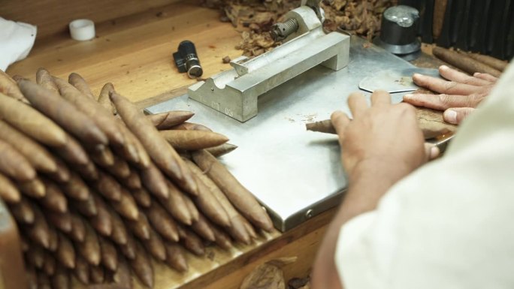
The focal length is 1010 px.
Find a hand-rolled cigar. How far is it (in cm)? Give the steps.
Position in the image: (154, 142)
Edge pixels: (112, 93), (195, 191)
Apparent size = √((195 − 112)² + (191 − 93)²) = 128 px
Real size ≈ 14.8 cm
Depth = focal length × real size / apparent size = 1010 × 14.8 / 128 = 116.8 cm
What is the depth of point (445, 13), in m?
1.669
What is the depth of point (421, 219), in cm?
89.6
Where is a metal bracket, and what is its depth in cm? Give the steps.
Position in the image: (273, 67)
Edge pixels: (204, 103), (340, 33)
Apparent size = √((340 − 204)² + (103 − 33)²) = 153 px
Real size ≈ 21.5 cm
Depth = focal length × real size / apparent size = 1010 × 21.5 / 153 = 141.9 cm
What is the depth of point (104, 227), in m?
1.107
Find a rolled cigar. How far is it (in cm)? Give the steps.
Position in the image: (63, 113)
Edge pixels: (18, 81), (107, 143)
Apparent size = √((107 − 18)² + (143 − 81)²) = 108 px
Real size ≈ 11.7 cm
Depth = focal length × real size / apparent size = 1010 × 11.7 / 108 = 109.4 cm
